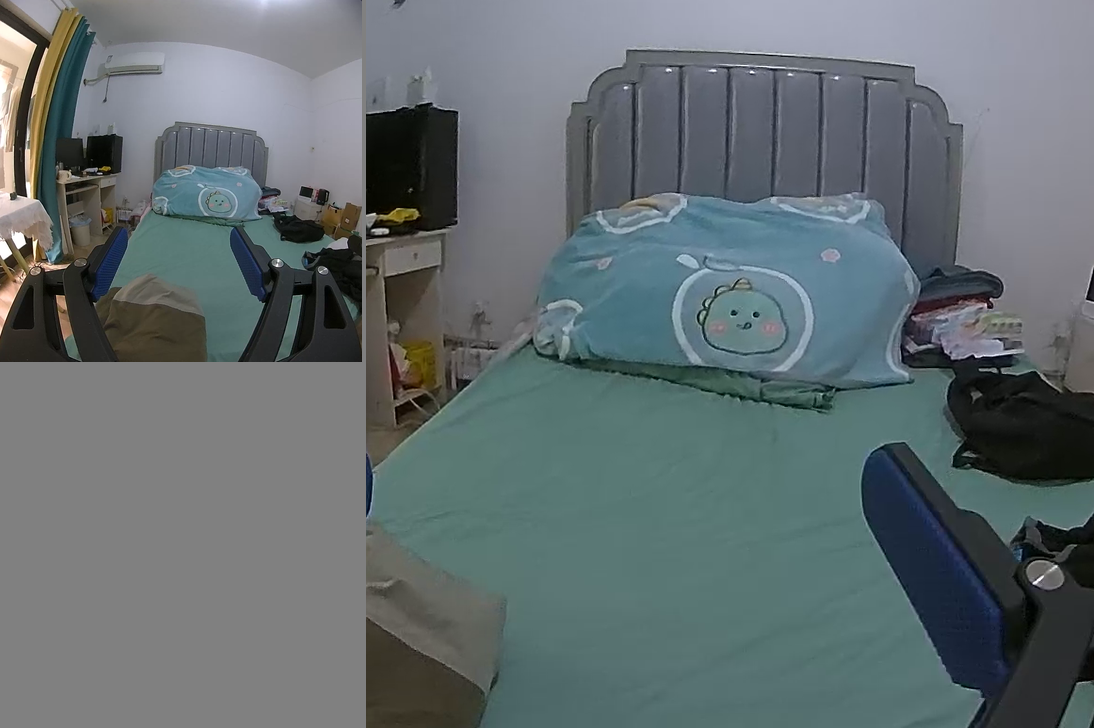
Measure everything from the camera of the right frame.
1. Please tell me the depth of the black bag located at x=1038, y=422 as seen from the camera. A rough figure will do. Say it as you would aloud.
Three feet
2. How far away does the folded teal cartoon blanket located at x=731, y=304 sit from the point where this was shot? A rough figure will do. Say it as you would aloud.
Four feet
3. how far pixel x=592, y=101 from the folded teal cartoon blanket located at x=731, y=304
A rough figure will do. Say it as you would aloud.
Three feet
